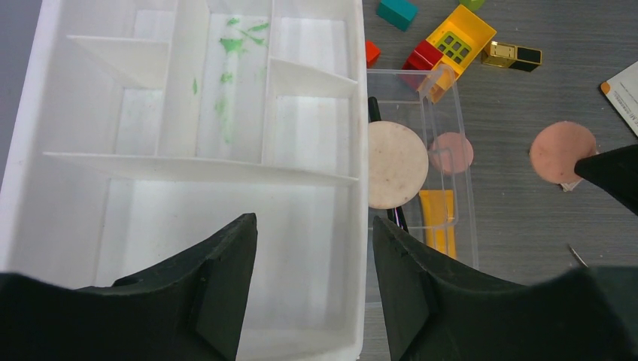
[request] Would moving the white divided tray @ (191, 123) left or right bring it to the horizontal centre of the image?
[reply] right
[request] is the large round beige puff @ (397, 147) left or right of the white divided tray @ (191, 123) in this picture?
[reply] right
[request] Would the fingertips go beyond being level with the large round beige puff @ (397, 147) if the gripper moved 9 inches the way it points?
[reply] Yes
[request] Depth check: is the large round beige puff @ (397, 147) closer to or farther from the camera than the white divided tray @ (191, 123) is? Answer closer or farther.
[reply] farther
